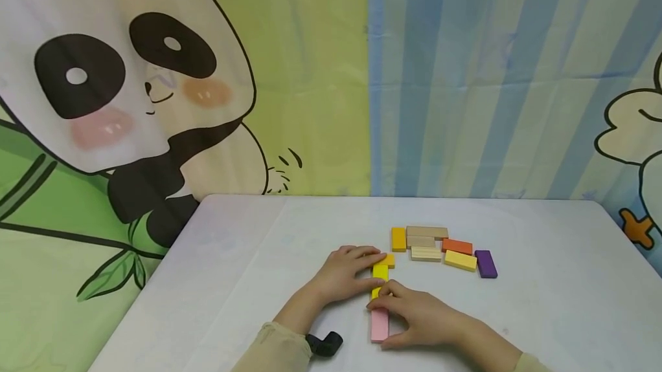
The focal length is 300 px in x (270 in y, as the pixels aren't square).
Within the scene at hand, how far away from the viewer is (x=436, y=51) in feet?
1.626

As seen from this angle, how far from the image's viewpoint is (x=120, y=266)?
58.8 centimetres

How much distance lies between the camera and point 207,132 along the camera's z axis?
27.53 inches

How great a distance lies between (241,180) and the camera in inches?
31.21

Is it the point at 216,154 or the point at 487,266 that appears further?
the point at 216,154

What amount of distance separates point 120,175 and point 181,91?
215 millimetres

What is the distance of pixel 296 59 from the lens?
53.8 centimetres

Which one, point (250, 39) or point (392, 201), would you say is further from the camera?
point (392, 201)

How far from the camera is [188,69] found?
1.967 ft

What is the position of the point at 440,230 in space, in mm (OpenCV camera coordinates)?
(246, 109, 667)

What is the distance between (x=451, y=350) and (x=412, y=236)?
0.250 m

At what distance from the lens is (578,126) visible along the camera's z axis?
591 millimetres

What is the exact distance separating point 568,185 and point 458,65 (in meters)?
0.461

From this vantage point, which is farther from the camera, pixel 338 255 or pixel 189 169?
pixel 189 169

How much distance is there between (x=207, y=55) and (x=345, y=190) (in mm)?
437

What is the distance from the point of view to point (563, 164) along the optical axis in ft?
2.146

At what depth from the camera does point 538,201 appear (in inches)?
28.45

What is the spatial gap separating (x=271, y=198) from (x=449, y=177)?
0.452m

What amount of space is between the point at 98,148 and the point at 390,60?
545 mm

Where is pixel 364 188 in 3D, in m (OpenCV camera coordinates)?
(0.085, 0.007, 0.757)

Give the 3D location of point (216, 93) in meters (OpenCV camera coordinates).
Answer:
(-0.229, -0.207, 0.620)
